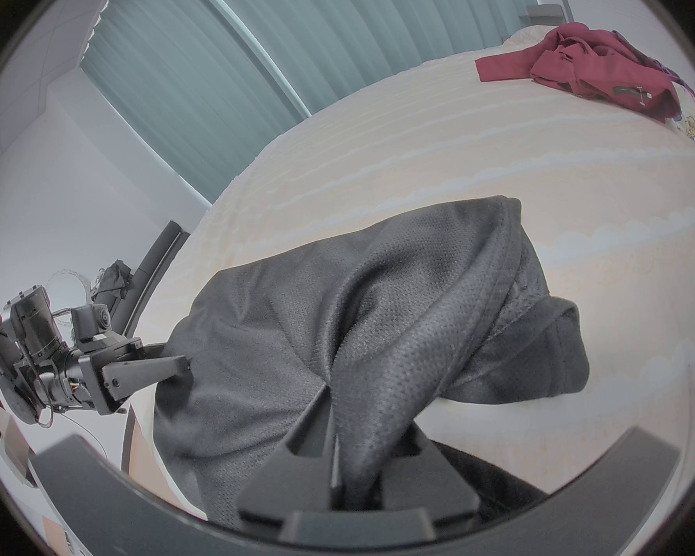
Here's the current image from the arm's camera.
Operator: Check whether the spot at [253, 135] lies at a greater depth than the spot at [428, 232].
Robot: Yes.
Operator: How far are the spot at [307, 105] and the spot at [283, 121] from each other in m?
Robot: 0.231m.
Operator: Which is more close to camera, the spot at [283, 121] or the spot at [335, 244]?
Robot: The spot at [335, 244].
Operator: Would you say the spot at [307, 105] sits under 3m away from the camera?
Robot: Yes.
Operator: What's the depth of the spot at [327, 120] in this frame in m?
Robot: 0.582m.
